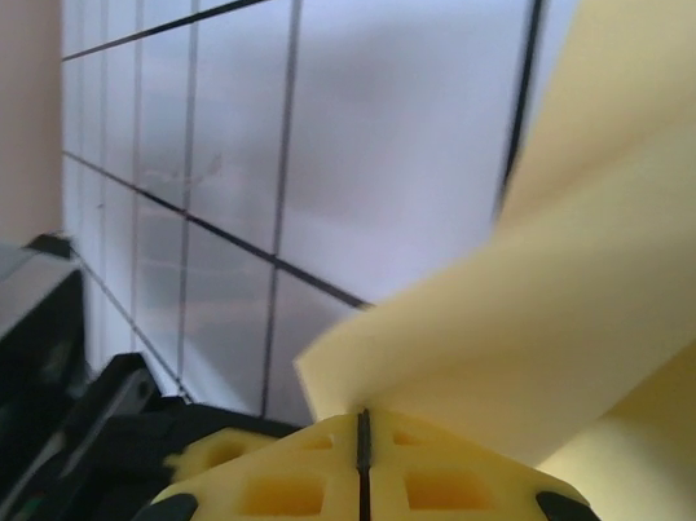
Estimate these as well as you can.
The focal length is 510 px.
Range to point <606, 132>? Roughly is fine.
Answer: 0.10 m
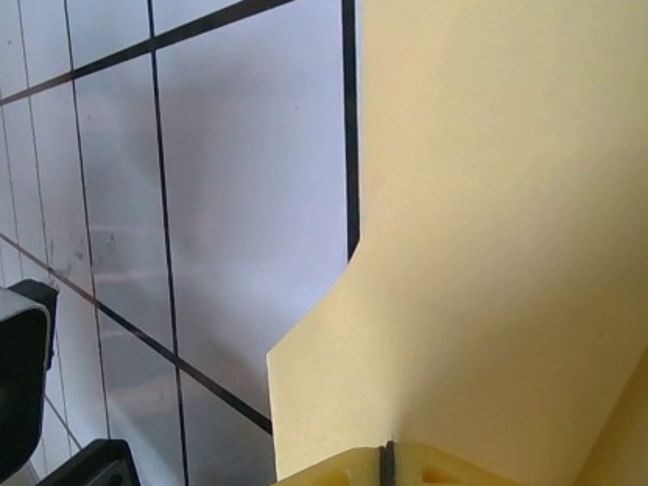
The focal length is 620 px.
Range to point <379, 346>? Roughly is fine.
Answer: 0.10 m
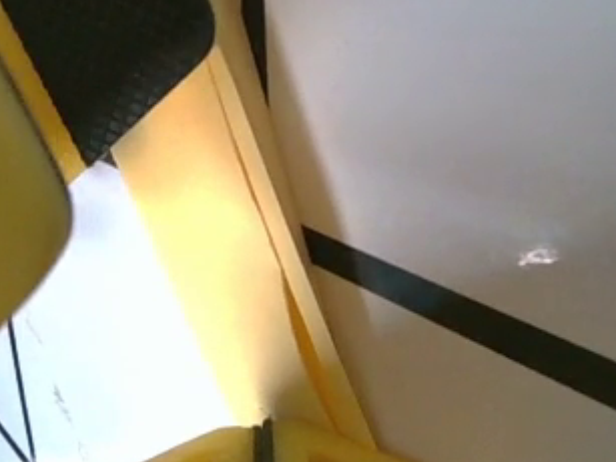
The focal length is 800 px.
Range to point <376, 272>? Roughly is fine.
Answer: 0.08 m
